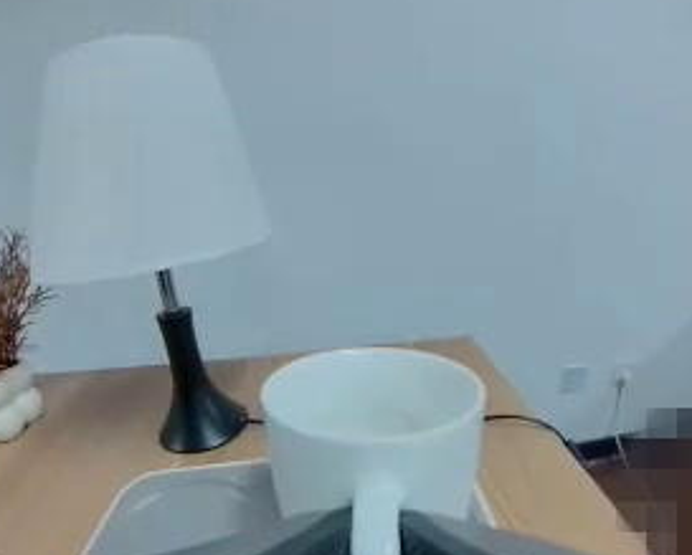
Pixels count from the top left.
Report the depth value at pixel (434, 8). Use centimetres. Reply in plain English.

It's about 77.3 centimetres away.

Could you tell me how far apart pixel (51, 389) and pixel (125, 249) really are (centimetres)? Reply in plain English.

Somewhere around 45.1 centimetres.

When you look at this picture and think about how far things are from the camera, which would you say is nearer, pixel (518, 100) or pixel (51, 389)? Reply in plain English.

Looks like pixel (51, 389).

